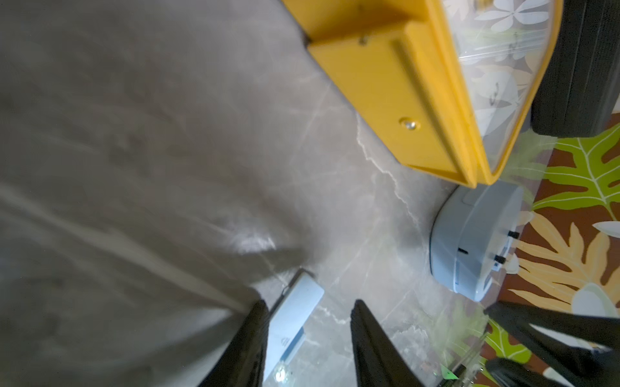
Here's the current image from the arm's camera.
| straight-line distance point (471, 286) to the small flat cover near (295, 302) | 6 inches. |
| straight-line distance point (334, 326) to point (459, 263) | 5 inches. |
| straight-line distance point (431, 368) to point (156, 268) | 16 inches. |
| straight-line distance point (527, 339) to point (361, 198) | 5 inches. |
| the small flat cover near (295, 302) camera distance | 4 inches. |
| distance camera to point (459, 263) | 7 inches. |
